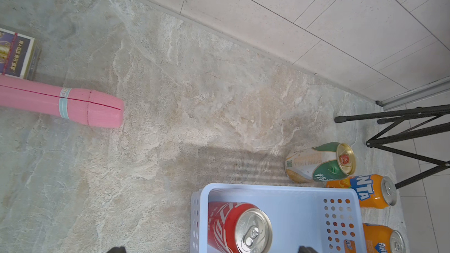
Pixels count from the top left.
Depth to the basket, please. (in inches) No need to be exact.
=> 15 inches.
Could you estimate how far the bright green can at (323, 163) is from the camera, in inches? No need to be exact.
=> 13 inches.
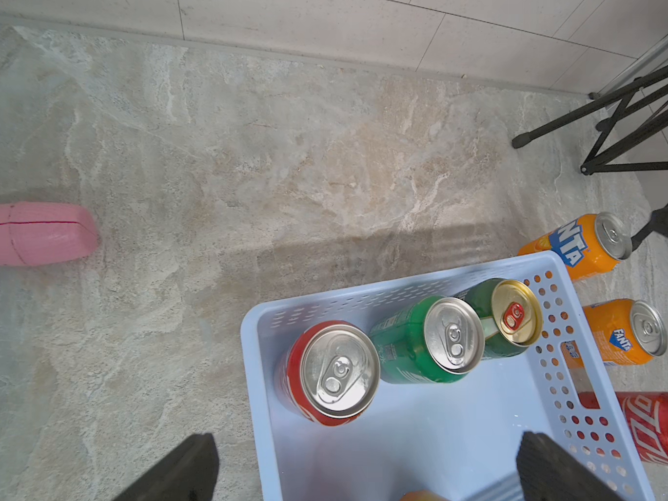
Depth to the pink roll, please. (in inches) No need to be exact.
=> 9 inches.
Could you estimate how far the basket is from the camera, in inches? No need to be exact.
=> 13 inches.
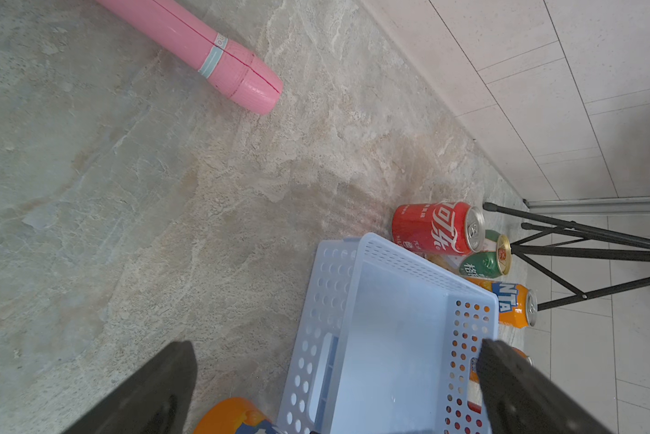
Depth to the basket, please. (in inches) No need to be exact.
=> 17 inches.
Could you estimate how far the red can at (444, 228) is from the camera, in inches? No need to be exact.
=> 15 inches.
